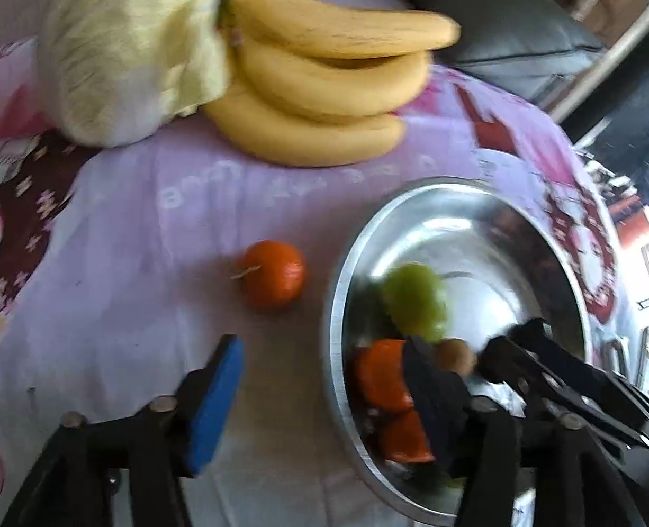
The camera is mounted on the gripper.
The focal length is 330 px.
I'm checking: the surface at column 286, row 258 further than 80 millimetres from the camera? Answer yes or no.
yes

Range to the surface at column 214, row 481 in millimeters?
The depth is 132 millimetres.

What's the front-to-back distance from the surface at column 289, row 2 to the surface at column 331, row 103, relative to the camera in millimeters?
The surface at column 331, row 103 is farther by 47 millimetres.

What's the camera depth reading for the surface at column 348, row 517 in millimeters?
Maybe 140 millimetres.

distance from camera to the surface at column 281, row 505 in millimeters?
Close to 136 millimetres.

